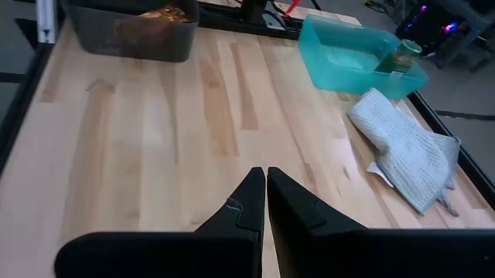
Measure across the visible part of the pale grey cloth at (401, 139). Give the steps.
Real span: about 22.3 cm
Opposite edges: (361, 99), (450, 188)
Span in pixels = sqrt((450 - 361)^2 + (188 - 99)^2) = 126 px
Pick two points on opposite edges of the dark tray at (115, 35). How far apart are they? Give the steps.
Real span: about 18.1 cm
Opposite edges: (75, 31), (194, 31)
Span in pixels = 194 - 75 = 119 px
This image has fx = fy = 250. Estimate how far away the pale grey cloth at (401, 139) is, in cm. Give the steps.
Distance = focal length * real span / span in pixels = 250 * 22.3 / 126 = 44.2 cm
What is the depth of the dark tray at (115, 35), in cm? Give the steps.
Distance = focal length * real span / span in pixels = 250 * 18.1 / 119 = 38.0 cm
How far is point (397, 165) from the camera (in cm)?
40.7
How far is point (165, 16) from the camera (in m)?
0.475
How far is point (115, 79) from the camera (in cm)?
39.7
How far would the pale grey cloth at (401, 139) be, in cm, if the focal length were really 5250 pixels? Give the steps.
Distance = focal length * real span / span in pixels = 5250 * 22.3 / 126 = 929.2 cm
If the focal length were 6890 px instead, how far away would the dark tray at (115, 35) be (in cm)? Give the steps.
Distance = focal length * real span / span in pixels = 6890 * 18.1 / 119 = 1048.0 cm
